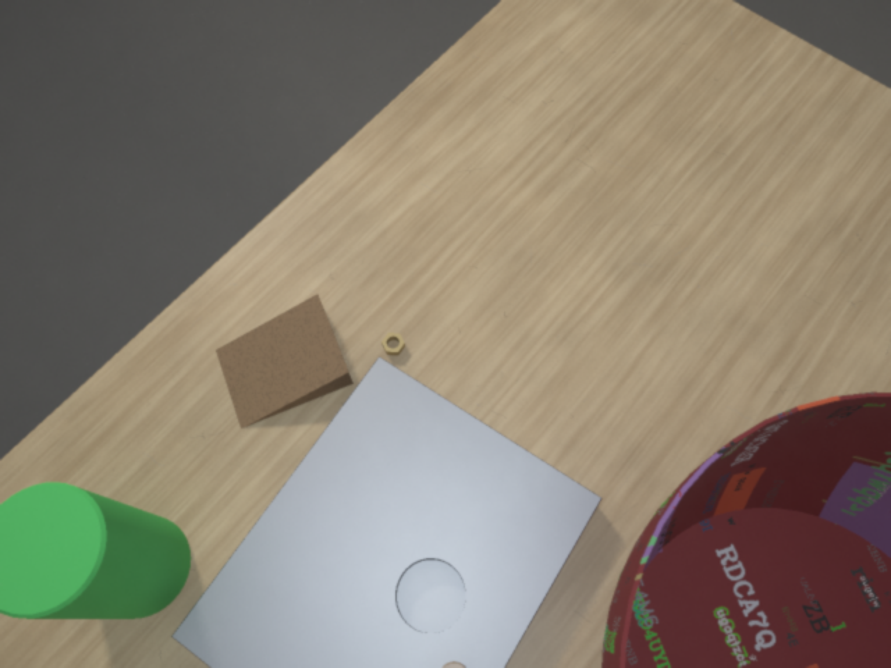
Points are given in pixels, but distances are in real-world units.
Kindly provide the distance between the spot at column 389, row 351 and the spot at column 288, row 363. 1.8 inches
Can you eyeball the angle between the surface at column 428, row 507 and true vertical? 90 deg
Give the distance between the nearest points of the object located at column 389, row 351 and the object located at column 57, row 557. 4.7 inches
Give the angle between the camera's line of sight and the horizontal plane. 68 deg
